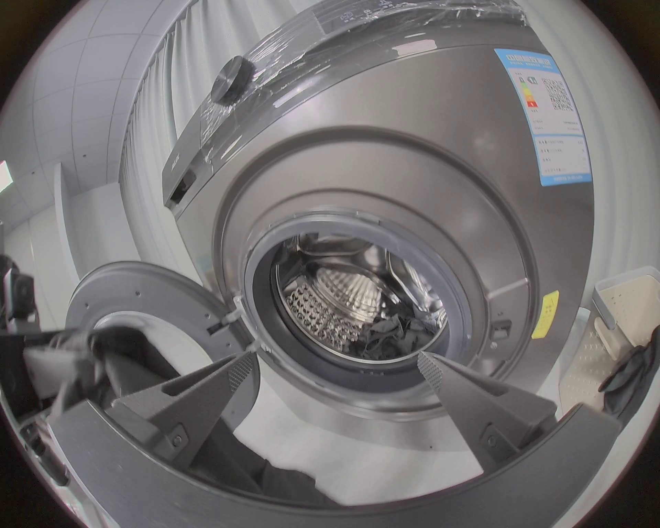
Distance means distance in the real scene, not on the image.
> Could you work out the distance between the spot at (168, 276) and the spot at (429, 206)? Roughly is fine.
Roughly 37 cm
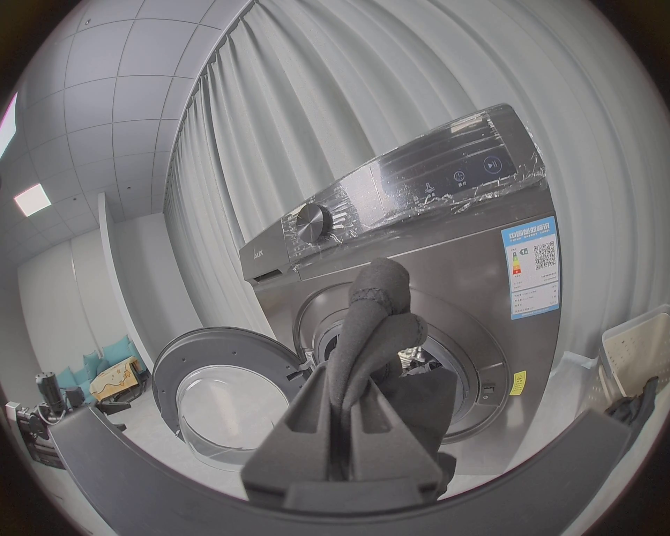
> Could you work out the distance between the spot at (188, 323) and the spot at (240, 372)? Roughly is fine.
Roughly 401 cm
